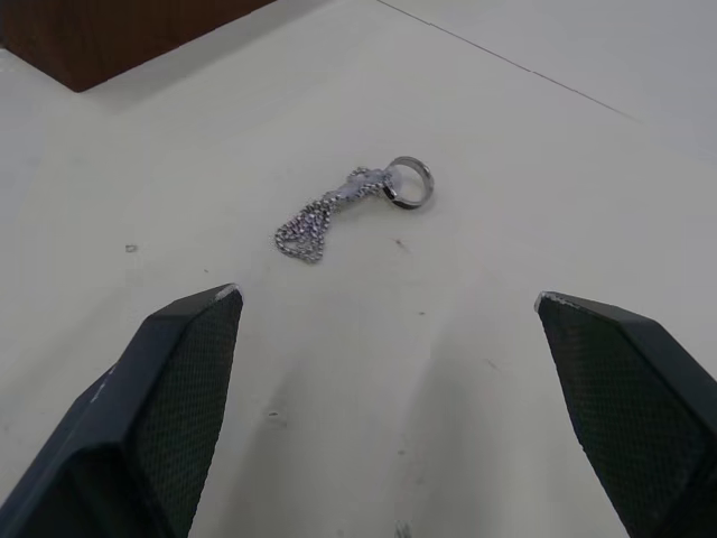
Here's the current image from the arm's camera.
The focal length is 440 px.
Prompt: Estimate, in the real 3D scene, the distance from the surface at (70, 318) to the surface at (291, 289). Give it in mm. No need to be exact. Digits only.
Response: 63

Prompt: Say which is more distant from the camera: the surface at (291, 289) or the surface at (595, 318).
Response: surface at (291, 289)

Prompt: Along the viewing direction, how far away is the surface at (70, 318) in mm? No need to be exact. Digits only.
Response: 121

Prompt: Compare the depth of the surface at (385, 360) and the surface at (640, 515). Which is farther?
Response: surface at (385, 360)

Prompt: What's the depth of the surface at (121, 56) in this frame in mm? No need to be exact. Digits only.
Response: 187

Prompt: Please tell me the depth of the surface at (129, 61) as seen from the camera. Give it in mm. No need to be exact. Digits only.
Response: 191

